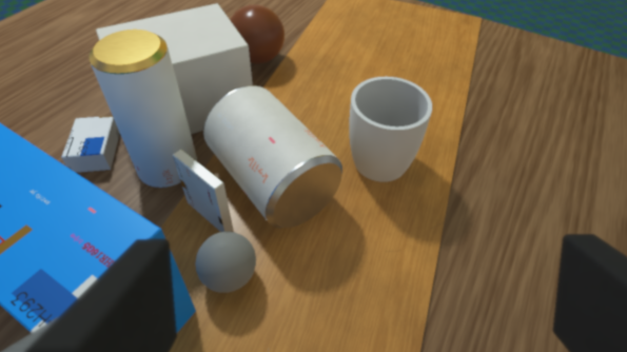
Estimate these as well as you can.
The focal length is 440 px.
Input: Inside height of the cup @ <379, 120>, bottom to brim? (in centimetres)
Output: 7.4 cm
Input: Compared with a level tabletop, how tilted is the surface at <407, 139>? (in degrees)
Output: 89°
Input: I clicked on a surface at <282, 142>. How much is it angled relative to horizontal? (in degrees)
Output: 4°
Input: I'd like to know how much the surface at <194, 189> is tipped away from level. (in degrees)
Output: 90°
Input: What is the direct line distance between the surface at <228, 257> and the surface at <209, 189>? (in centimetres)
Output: 5.3 cm
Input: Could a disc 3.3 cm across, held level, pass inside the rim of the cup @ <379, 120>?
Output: yes
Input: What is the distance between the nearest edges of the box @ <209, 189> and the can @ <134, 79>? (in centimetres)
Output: 2.1 cm
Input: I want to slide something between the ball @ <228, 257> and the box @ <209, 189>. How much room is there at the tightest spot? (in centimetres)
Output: 1.4 cm
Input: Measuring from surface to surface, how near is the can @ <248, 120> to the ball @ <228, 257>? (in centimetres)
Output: 2.0 cm
